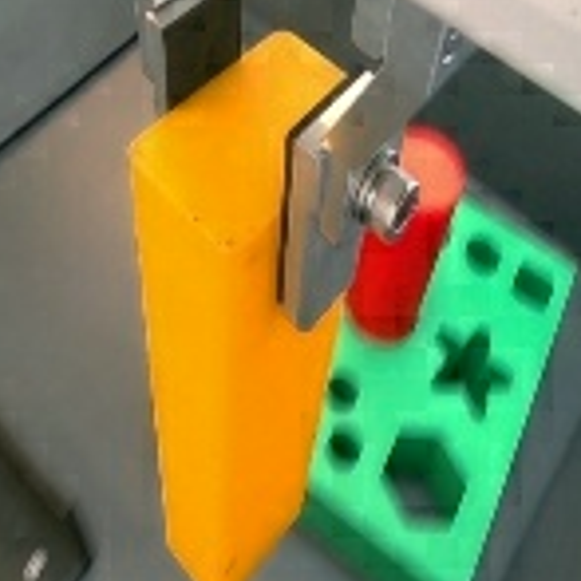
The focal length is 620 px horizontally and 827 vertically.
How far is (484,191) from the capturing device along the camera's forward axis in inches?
23.14

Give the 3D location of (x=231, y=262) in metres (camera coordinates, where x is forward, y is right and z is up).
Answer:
(0.125, -0.012, 0.004)

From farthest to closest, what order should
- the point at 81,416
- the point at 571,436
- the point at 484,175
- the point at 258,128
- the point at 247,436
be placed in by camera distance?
the point at 484,175, the point at 571,436, the point at 81,416, the point at 247,436, the point at 258,128

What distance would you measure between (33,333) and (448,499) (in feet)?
1.062

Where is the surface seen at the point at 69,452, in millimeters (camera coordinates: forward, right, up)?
(430, -161, -88)

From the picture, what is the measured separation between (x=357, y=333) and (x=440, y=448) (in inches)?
3.17

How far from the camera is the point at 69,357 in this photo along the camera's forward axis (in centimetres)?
46.5

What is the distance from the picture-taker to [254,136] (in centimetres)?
13.6

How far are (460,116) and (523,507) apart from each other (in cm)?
27.0

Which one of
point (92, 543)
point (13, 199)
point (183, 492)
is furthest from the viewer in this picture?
point (13, 199)

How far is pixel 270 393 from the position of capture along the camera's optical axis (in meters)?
0.173

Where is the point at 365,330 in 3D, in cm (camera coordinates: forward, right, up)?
(43.6, 5.1, -2.1)

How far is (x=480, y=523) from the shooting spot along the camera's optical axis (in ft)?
1.263

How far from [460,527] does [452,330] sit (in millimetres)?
112

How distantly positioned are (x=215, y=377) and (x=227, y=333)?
0.052 ft

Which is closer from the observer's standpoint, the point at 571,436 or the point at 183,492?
the point at 183,492

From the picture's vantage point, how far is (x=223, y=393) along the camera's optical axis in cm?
15.6

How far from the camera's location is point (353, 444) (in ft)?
1.343

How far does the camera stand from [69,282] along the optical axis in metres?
0.498

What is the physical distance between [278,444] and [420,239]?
200 mm

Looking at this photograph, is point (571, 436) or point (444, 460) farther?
point (571, 436)

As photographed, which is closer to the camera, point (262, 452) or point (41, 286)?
point (262, 452)

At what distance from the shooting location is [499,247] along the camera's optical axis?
0.491 metres
